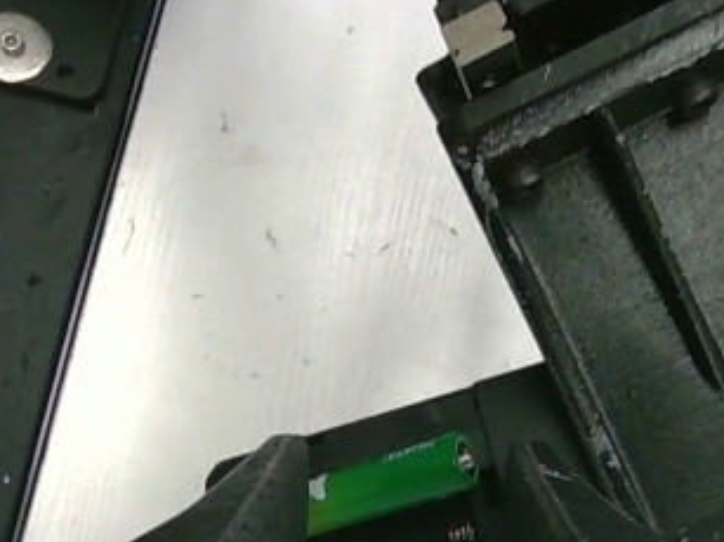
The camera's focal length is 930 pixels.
### What's the extra depth of the spot at (109, 444) beyond the spot at (484, 88)?
22.2 centimeters.

### distance from camera to the spot at (446, 342)?
39.9 centimeters.

### What's the spatial distance between the spot at (446, 342) and the spot at (270, 418)?
8.2 centimeters.

### depth from camera for the spot at (270, 418)
37.9 centimeters.

### Which one is closer up, the spot at (1, 533) or the spot at (574, 415)?
The spot at (574, 415).

### Is the spot at (479, 107) at less than 19 centimeters from the camera? Return a boolean.
True

